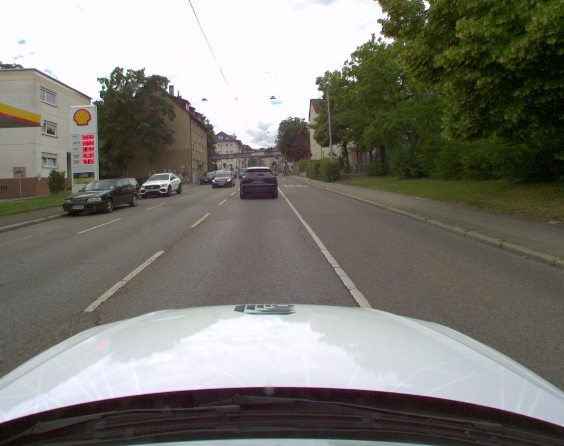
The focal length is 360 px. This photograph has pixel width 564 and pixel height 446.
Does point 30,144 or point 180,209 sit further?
point 30,144

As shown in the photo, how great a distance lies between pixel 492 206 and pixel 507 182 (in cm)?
516

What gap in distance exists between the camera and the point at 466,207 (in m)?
11.3

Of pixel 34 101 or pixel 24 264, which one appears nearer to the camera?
pixel 24 264

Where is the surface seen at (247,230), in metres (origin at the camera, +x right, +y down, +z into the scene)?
(-0.92, 0.15, 9.31)

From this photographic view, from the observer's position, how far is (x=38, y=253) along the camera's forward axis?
7.47 m

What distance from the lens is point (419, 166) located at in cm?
2299

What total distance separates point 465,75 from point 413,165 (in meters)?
14.9

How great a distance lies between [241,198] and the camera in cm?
1857

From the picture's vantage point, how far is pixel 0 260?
692cm

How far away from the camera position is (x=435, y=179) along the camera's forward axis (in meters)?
20.6

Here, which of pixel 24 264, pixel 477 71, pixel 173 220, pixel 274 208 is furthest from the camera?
pixel 274 208

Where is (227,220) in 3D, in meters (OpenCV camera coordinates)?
(-1.76, -0.12, 11.43)

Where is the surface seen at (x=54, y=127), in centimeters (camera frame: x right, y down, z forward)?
(-2005, -817, 2984)

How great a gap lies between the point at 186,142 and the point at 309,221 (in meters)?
44.0

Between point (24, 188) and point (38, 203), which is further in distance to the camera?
point (24, 188)

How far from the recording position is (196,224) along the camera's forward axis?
409 inches

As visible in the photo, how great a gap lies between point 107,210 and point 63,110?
22712mm

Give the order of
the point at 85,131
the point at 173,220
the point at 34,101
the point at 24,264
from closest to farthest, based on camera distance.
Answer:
1. the point at 24,264
2. the point at 173,220
3. the point at 85,131
4. the point at 34,101

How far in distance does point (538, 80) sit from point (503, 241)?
13.0 feet

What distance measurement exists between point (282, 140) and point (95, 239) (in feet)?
228

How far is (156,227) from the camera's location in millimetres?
10079

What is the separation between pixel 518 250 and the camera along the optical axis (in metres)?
6.48
